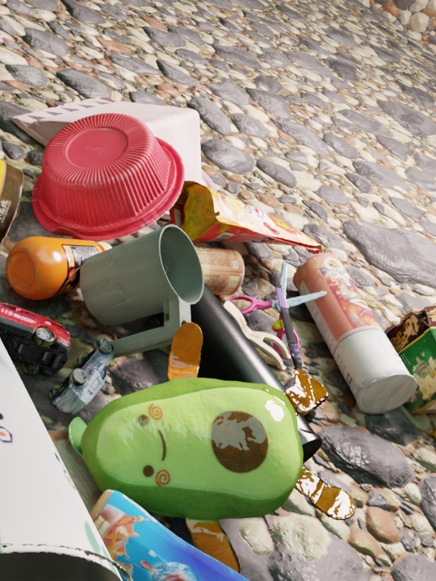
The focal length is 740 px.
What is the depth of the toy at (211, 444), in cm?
64.4
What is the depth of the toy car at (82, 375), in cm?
70.2
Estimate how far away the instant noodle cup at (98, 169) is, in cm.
88.8
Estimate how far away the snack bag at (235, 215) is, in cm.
95.3
